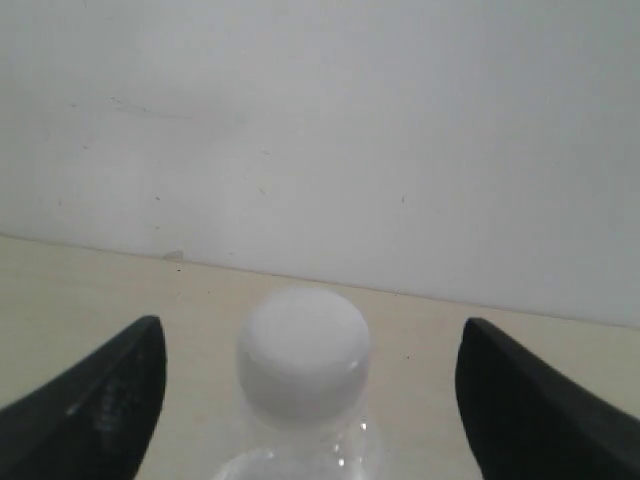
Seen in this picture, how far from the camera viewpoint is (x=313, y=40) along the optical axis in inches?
14.75

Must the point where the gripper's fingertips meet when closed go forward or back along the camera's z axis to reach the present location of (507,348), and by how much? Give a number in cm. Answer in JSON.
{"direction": "back", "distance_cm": 2.0}

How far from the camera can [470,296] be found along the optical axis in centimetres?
47.7

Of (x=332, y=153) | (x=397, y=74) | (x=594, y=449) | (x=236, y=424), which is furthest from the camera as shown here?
(x=332, y=153)

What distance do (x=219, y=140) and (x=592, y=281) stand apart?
356mm

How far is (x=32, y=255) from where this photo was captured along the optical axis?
1.559ft

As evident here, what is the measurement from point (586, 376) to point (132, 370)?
1.373ft

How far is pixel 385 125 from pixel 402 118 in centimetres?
1.5

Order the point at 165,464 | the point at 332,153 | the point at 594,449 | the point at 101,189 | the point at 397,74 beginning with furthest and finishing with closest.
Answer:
the point at 101,189 > the point at 332,153 > the point at 397,74 > the point at 165,464 > the point at 594,449

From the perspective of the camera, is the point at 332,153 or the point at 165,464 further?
the point at 332,153

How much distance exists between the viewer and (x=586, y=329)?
0.46m

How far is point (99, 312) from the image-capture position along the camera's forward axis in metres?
0.41

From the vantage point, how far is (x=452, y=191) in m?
0.42

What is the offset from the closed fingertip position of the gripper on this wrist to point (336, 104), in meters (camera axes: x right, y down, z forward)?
(0.015, -0.124, 0.277)

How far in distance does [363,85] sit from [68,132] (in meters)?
0.26

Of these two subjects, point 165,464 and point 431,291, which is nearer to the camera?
point 165,464

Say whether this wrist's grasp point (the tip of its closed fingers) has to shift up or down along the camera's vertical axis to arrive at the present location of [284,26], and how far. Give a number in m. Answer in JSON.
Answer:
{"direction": "up", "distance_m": 0.177}

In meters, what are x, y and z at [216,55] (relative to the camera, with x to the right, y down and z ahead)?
(-0.080, -0.129, 0.389)

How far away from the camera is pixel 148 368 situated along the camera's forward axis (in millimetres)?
95

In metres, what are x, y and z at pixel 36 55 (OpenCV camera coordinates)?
(-0.230, -0.134, 0.406)

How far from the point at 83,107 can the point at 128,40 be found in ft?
0.25

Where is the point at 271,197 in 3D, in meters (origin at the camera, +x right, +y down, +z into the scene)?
(-0.043, -0.020, 0.448)

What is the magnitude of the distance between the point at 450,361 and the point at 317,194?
335 millimetres

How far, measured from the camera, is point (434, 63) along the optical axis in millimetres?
372

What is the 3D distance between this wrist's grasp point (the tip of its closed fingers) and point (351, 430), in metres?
0.24

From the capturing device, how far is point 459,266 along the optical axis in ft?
1.51

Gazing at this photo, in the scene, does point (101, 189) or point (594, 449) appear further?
point (101, 189)
